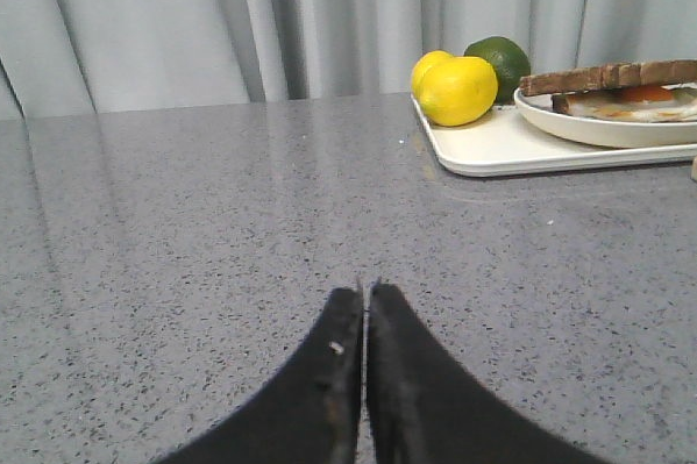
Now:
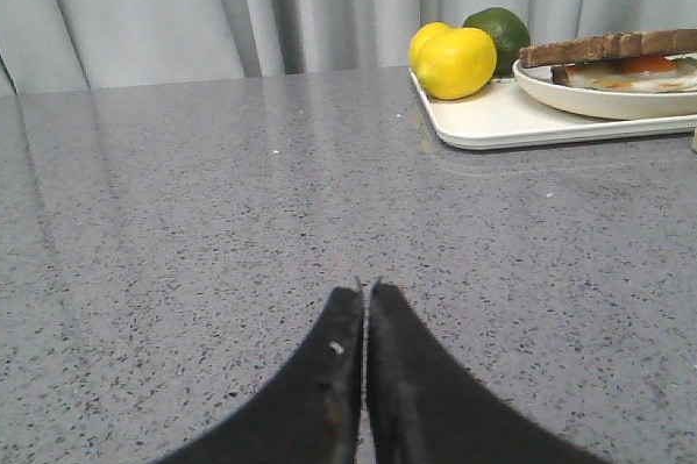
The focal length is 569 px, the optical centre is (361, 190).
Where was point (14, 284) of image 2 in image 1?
[20, 308]
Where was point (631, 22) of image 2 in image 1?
[630, 51]
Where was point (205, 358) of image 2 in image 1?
[209, 384]
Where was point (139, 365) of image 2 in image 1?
[143, 391]
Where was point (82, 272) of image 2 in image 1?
[87, 297]
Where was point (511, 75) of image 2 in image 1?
[512, 102]
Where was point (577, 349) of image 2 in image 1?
[579, 377]
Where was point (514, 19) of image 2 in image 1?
[515, 48]
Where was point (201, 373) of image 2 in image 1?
[206, 400]
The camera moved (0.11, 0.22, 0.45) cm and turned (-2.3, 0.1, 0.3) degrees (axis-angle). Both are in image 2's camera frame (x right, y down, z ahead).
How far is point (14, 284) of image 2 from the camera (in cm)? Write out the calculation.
In image 1: (20, 308)
Lens distortion: small
Without the rotation = (20, 308) rotated by (2.3, -0.1, -0.3) degrees = (22, 286)
Parallax in x = 22 - 14 = 8 px, too small to triangulate
Depth ~ 30.0 cm
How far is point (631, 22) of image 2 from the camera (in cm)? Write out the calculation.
In image 1: (630, 51)
Lens distortion: small
Without the rotation = (630, 51) rotated by (2.3, -0.1, -0.3) degrees = (631, 25)
Parallax in y = 25 - 22 = 3 px, too small to triangulate
Depth ~ 74.2 cm
